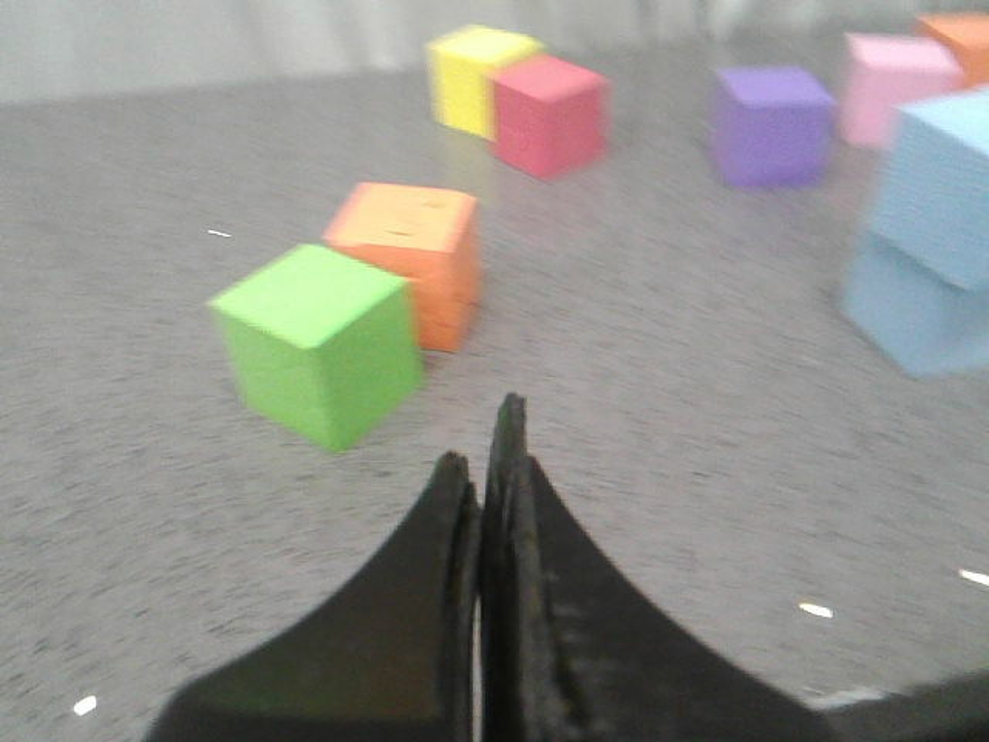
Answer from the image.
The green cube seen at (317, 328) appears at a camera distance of 311 mm.
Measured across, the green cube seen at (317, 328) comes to 94 mm.
